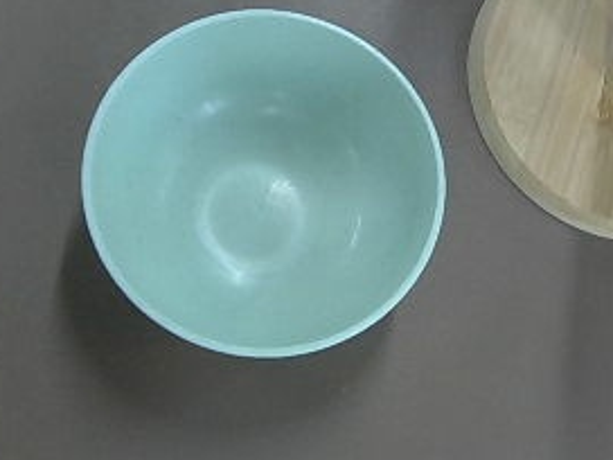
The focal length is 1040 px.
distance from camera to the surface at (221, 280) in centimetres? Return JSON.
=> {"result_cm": 42.1}
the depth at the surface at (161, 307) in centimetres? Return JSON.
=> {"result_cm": 38.0}
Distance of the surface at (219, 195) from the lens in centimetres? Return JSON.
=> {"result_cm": 43.1}
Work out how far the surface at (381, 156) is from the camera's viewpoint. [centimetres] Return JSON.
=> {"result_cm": 41.7}
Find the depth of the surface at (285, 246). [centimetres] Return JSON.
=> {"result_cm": 42.9}
